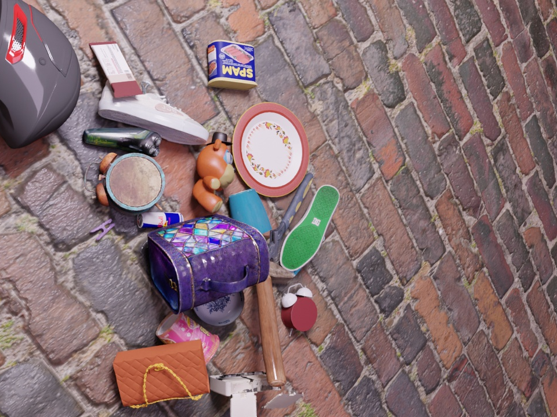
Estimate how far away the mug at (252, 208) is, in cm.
123.0
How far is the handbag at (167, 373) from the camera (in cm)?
105.7
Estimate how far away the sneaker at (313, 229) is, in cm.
133.1
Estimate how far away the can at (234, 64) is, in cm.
121.7
